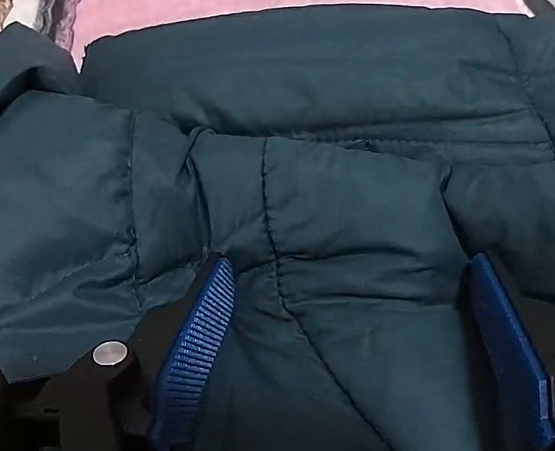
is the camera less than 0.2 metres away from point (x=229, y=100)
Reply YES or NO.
YES.
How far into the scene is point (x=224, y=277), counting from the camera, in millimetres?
120 millimetres from the camera.
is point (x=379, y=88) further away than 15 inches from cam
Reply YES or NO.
NO.
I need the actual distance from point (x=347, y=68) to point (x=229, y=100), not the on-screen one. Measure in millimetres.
42 millimetres
